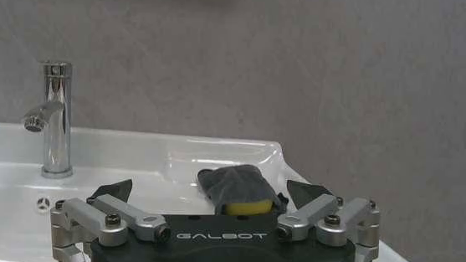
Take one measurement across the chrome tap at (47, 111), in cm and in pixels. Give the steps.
Actual span: about 19.0 cm
Edges: (47, 61), (47, 177)
Apparent span = 177 - 61 = 116 px
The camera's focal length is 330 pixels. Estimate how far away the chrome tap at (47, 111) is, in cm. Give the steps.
Depth = focal length * actual span / apparent span = 330 * 19.0 / 116 = 54.1 cm
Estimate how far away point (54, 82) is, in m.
0.511
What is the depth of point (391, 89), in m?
0.671
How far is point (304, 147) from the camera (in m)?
0.671
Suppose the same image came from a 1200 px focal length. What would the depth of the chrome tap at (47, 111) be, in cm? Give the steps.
Depth = focal length * actual span / apparent span = 1200 * 19.0 / 116 = 196.6 cm
